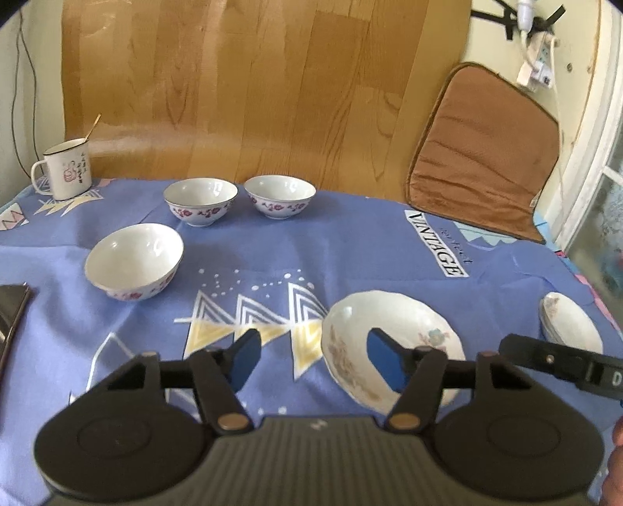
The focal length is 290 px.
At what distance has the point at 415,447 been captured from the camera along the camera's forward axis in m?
0.050

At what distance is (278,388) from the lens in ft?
0.610

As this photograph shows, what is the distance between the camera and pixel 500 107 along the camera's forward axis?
41.8cm

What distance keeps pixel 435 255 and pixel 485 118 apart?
32.5cm

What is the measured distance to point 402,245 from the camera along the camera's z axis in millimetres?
368

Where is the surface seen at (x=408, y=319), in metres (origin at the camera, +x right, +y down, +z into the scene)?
(0.078, 0.045, 0.244)

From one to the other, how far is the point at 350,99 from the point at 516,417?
503 mm

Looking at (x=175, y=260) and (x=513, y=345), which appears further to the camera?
(x=175, y=260)

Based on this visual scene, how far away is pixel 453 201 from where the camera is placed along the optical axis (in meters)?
0.529

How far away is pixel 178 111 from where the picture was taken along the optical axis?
41.6 cm

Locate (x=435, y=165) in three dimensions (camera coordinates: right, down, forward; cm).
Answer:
(22.4, -19.6, 50.3)

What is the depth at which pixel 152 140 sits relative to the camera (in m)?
0.435

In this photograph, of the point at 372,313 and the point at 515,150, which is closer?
the point at 372,313

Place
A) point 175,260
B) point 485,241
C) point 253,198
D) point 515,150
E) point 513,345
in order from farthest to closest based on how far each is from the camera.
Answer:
1. point 515,150
2. point 485,241
3. point 253,198
4. point 175,260
5. point 513,345

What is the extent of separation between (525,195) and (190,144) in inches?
28.81

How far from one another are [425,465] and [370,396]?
5.73 inches

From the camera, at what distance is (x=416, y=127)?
47.2 cm

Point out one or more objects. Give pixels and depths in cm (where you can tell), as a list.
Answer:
- lone plate [384, 315]: 24.4 cm
- mug [64, 169]
- desk [351, 249]: 33.6 cm
